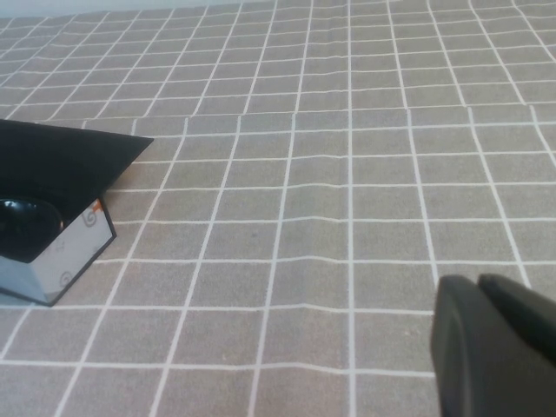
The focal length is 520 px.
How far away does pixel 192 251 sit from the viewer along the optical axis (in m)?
0.345

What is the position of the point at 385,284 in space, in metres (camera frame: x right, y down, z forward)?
(0.067, 0.041, 0.305)

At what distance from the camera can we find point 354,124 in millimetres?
453

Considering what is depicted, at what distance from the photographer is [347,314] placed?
11.42 inches

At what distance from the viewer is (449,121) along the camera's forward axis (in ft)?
1.450

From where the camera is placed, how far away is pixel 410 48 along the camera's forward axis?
0.570m

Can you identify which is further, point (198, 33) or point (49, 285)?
point (198, 33)

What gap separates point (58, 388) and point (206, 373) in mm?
77

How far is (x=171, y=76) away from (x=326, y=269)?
0.346 meters

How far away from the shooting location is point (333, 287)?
30.6 cm

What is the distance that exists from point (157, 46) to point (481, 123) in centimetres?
40.2

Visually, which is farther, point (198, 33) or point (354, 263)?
point (198, 33)

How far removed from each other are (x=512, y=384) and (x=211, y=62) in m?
0.570

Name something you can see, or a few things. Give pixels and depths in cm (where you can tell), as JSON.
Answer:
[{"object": "case", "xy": [55, 261], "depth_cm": 31.5}, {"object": "glasses", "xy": [26, 218]}]

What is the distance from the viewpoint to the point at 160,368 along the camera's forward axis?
10.79 inches

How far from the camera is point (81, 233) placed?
33.3cm

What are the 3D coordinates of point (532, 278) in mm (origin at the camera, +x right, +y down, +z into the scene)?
(148, 36, 298)
